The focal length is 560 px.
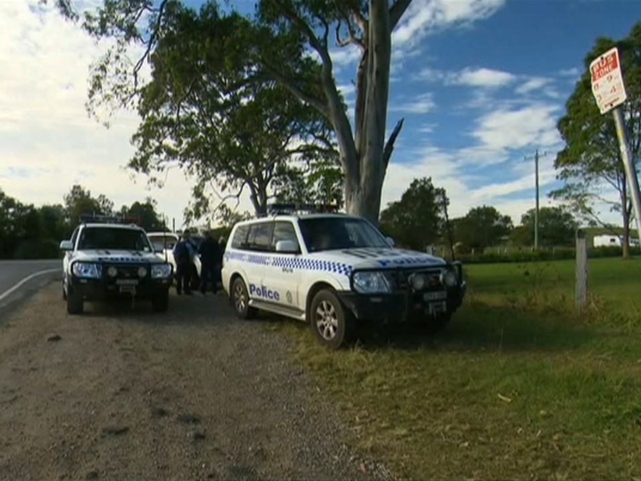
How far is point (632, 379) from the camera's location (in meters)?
5.50

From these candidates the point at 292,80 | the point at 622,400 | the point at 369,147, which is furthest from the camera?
the point at 292,80

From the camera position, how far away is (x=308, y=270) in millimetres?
7893

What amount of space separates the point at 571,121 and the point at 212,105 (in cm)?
2603

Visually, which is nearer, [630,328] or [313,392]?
[313,392]

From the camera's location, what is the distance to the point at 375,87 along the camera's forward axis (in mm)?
12549

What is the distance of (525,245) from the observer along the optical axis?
266 feet

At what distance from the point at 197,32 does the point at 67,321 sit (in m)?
8.80

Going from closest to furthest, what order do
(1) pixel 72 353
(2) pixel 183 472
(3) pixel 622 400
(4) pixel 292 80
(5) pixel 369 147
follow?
1. (2) pixel 183 472
2. (3) pixel 622 400
3. (1) pixel 72 353
4. (5) pixel 369 147
5. (4) pixel 292 80

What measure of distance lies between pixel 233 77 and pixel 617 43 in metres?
27.2

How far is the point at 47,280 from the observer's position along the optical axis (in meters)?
19.8

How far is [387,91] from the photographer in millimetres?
12768

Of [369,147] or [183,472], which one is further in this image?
[369,147]

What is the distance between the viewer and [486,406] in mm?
4824

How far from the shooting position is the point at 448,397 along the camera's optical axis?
16.7ft

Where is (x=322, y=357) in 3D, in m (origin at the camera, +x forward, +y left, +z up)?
(6.75, -0.02, -1.39)

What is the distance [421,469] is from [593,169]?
36576 millimetres

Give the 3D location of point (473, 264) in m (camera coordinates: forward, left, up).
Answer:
(37.49, -9.94, -1.55)

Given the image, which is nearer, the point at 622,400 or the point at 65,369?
the point at 622,400

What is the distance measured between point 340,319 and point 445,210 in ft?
17.9

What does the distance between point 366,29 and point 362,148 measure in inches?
125

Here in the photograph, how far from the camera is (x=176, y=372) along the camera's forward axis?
618 centimetres

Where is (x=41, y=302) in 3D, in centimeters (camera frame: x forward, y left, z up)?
(1242, 632, -141)
